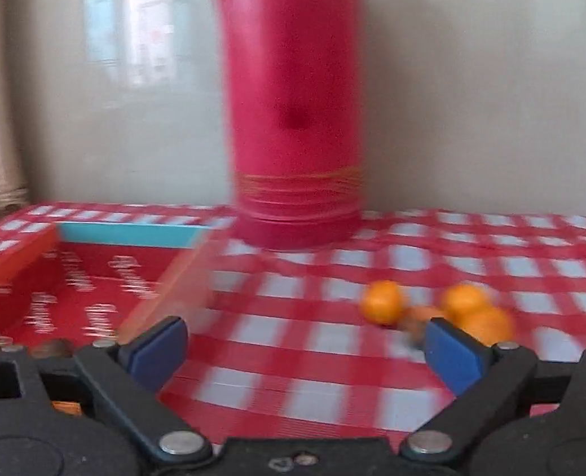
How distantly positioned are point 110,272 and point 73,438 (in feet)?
1.11

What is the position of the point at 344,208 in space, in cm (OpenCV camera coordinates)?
(5.1, -2.9, 41.4)

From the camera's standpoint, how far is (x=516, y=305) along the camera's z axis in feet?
0.97

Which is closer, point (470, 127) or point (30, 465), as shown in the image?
point (30, 465)

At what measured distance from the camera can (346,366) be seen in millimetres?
258

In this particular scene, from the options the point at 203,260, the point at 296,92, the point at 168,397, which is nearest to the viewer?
the point at 168,397

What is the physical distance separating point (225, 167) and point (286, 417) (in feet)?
1.32

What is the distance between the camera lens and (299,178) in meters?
0.39

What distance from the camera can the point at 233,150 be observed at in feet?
1.37

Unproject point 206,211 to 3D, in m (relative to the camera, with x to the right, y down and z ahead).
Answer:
(-0.111, -0.033, 0.527)

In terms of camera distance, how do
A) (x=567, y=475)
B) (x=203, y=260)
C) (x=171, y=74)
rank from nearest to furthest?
1. (x=567, y=475)
2. (x=203, y=260)
3. (x=171, y=74)

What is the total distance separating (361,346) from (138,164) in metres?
0.46

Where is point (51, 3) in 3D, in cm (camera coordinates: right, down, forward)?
(-40.5, -38.1, 52.9)

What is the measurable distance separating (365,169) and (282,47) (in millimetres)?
224

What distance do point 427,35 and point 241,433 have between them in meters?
0.45

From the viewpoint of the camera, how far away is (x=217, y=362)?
26.7cm

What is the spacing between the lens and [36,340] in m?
0.28

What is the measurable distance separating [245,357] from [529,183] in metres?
0.41

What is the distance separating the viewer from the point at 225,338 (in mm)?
291

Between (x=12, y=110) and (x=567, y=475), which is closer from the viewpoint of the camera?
(x=567, y=475)

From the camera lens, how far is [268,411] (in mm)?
225

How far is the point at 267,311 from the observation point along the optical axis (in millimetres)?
321

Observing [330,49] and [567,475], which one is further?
[330,49]
